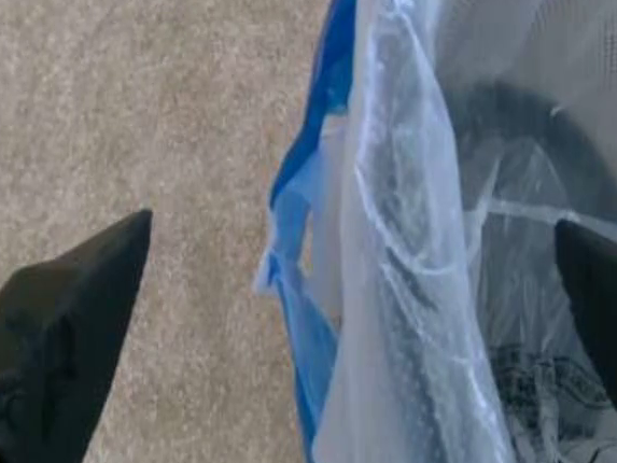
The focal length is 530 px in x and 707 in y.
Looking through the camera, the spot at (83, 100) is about 35.5cm away.
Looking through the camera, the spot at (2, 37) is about 35.8cm away.
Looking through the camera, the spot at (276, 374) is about 34.0cm away.
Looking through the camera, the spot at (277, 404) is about 33.8cm away.
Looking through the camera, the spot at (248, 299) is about 34.5cm away.
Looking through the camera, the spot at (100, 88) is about 35.6cm away.
